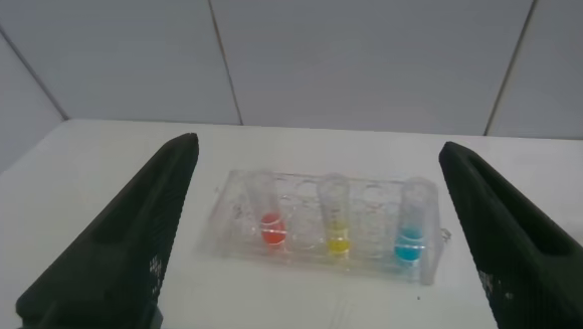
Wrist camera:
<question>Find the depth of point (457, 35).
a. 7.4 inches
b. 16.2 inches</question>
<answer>b. 16.2 inches</answer>
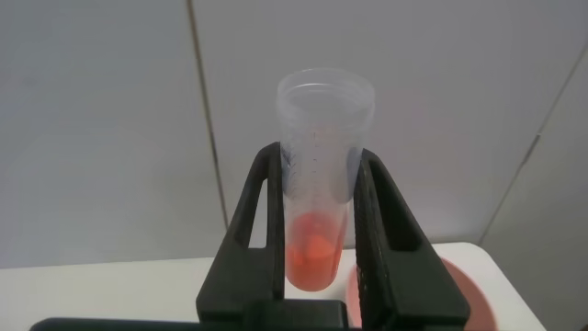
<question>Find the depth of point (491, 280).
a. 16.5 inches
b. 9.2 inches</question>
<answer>a. 16.5 inches</answer>
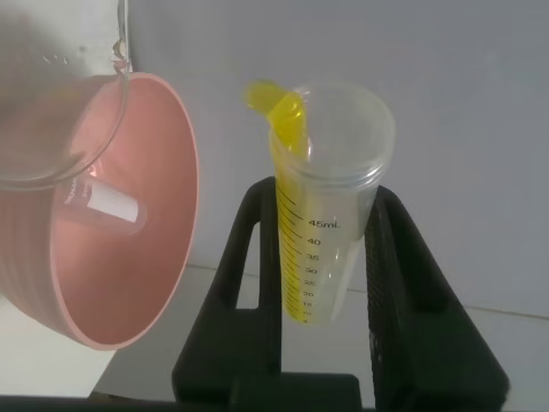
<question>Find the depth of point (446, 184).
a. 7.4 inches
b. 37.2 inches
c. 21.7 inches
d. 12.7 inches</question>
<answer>d. 12.7 inches</answer>
